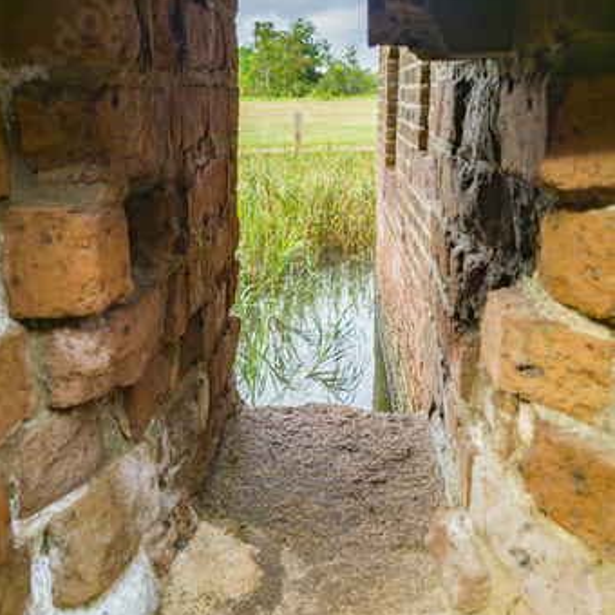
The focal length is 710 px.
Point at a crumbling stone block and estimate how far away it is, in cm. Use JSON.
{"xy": [104, 529], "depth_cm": 64.1}
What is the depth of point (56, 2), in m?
0.59
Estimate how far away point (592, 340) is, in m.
0.58
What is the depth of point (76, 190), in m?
0.61
